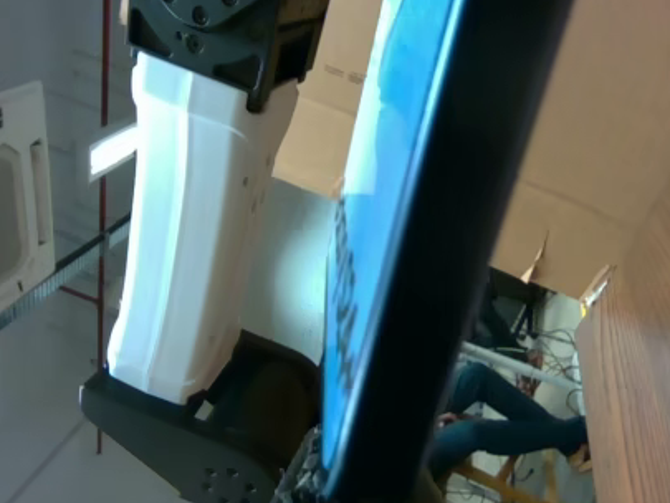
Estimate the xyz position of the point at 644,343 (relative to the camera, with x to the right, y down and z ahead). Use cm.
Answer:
(38.1, 11.3, 62.9)

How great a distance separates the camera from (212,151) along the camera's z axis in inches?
9.43

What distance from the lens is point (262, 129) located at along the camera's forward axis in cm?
24.0

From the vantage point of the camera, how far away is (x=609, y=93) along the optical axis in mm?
729

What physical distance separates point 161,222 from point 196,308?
48 mm

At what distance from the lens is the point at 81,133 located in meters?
3.781

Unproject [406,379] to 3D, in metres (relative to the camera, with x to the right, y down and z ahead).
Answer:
(0.008, 0.015, 0.062)

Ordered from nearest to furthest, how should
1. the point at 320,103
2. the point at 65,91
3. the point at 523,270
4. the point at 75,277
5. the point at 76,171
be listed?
the point at 523,270 → the point at 320,103 → the point at 65,91 → the point at 76,171 → the point at 75,277

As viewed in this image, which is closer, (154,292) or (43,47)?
(154,292)

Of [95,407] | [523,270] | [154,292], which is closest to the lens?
[154,292]

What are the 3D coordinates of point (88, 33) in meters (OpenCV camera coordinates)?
(-1.568, -1.391, 3.566)

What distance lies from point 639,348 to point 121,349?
604 millimetres

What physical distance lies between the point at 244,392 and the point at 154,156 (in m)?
0.154

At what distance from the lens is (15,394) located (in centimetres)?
412.3

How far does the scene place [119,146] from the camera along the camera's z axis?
335.0 centimetres

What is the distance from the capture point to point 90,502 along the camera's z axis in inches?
178.27

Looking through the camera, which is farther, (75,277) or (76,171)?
(75,277)

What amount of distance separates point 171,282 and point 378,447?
0.229 m

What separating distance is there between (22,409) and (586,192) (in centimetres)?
461.0

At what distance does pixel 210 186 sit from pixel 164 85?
0.046 metres

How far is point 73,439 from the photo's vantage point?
15.964ft

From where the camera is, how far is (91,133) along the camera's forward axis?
12.713ft

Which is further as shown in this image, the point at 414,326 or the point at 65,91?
the point at 65,91
